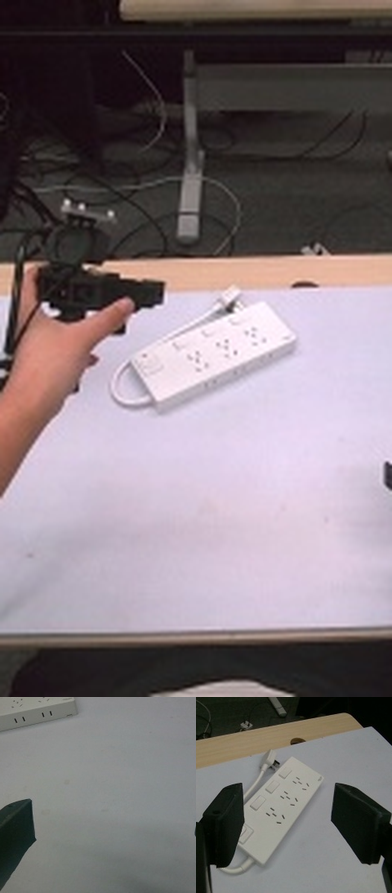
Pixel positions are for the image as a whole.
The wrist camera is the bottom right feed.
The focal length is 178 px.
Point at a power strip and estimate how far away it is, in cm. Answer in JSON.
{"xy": [281, 802], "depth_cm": 31.8}
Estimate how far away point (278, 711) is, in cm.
146.9
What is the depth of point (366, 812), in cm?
7.9
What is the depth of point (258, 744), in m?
0.443
